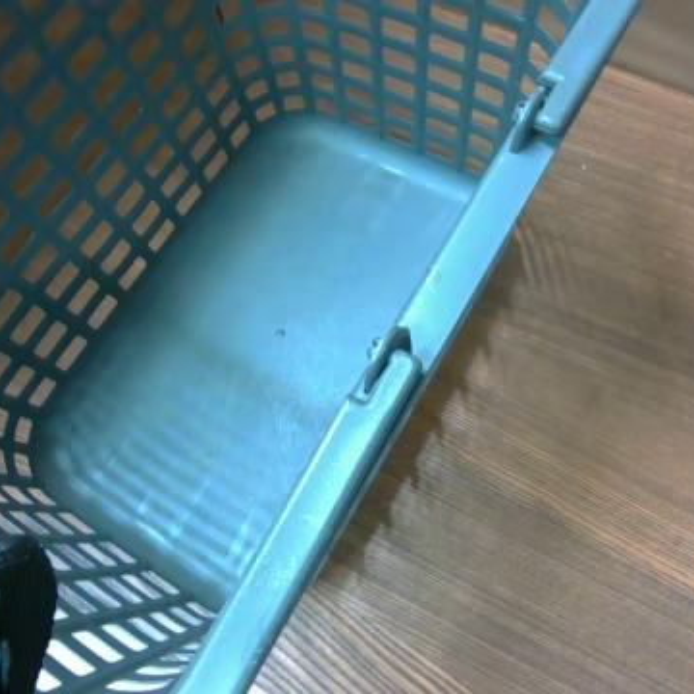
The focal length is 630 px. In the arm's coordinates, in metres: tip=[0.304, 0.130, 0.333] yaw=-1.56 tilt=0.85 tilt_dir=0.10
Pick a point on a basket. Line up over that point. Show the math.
Basket: at (141, 213)
Where the gripper would land: (432, 596)
Offset right in the picture: about -0.199 m
Offset up in the picture: about 0.254 m
Picture right, in the arm's axes = (cos(yaw), sin(yaw)) = (cos(-1.56), sin(-1.56)) = (0.011, -1.000)
Picture up, in the arm's axes = (-sin(yaw), cos(yaw)) = (1.000, 0.011)
Move = offset right * picture right + offset up * picture up = -0.199 * (0.011, -1.000) + 0.254 * (1.000, 0.011) = (0.252, 0.202) m
Goal = tip + move = (0.304, 0.130) + (0.252, 0.202) = (0.556, 0.332) m
Length of the move = sqrt(0.252^2 + 0.202^2) = 0.323 m
Lined up already (within 0.02 m)? 0.323 >= 0.02, so no
